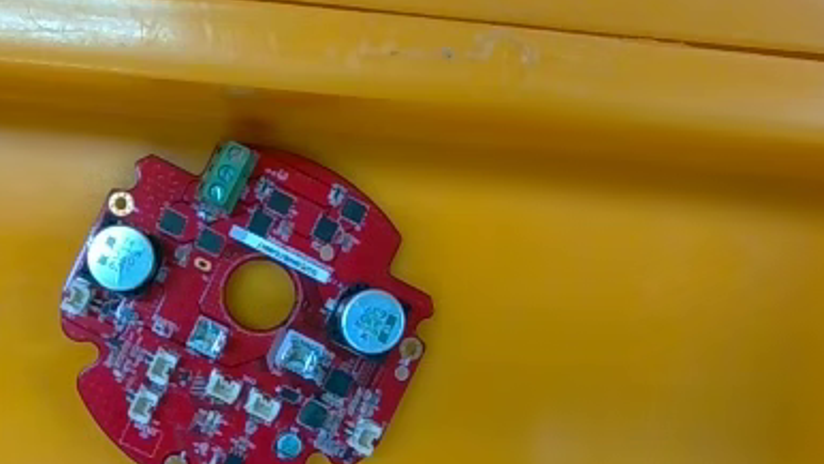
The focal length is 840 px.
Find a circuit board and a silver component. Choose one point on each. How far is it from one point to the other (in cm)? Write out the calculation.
Circuit board: pixel (171, 368), depth ≈ 21.3 cm
Silver component: pixel (114, 255), depth ≈ 19.8 cm
Gap across the image ≈ 2.9 cm
Depth gap = 21.3 − 19.8 = 1.5 cm
Total distance = √(gap across the image² + depth gap²) = √(2.9² + 1.5²) = 3.3 cm
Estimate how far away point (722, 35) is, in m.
0.151
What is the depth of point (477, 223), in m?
0.221
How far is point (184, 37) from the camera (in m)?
0.149
